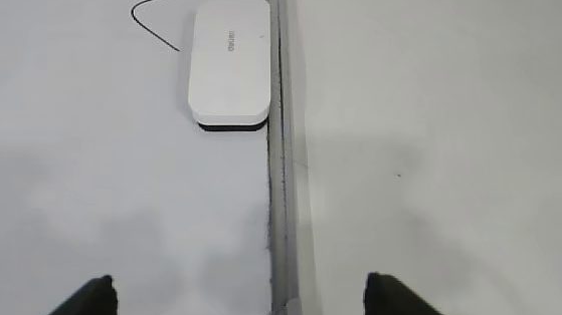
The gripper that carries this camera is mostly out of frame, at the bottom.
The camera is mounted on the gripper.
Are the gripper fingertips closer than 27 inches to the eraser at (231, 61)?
Yes.
